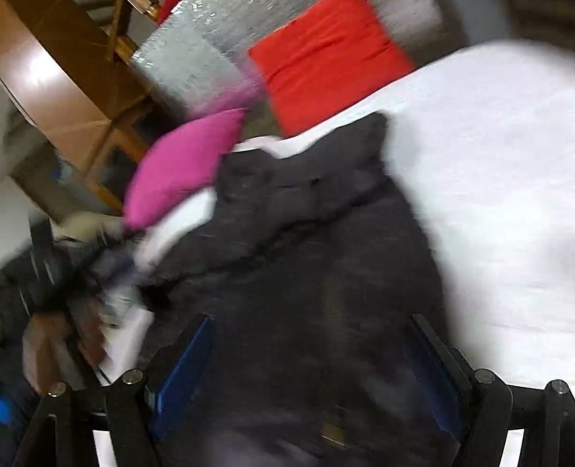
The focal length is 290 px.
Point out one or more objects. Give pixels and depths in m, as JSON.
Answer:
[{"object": "bed", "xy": [552, 219], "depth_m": 0.157}]

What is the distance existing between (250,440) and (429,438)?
14.0 cm

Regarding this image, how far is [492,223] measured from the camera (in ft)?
0.652

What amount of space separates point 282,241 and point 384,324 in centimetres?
18.6

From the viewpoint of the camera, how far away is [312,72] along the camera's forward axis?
681mm

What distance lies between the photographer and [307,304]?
0.260 m

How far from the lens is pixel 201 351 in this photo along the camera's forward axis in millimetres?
95

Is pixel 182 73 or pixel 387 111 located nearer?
pixel 387 111

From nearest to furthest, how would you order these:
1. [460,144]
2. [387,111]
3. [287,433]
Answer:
[287,433]
[460,144]
[387,111]

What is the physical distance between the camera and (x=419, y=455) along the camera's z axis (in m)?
0.107

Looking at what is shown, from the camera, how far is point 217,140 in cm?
69.9

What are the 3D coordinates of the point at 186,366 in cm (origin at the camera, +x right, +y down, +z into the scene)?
(-3.3, 4.3, 8.3)

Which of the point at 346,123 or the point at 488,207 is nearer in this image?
the point at 488,207

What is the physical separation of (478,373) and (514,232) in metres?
0.173

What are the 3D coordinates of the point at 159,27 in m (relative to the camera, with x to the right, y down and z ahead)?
(-0.458, -0.712, 0.749)

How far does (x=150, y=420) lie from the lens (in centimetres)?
5.9

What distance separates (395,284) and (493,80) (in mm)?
379

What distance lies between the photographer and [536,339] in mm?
122
